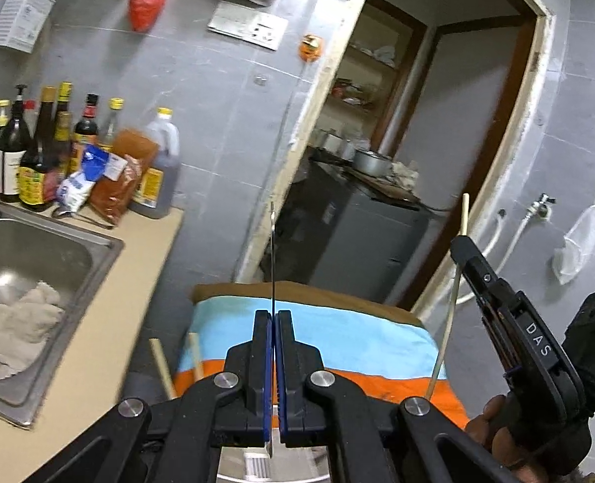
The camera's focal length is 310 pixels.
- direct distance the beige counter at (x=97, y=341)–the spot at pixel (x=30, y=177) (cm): 39.5
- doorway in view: True.
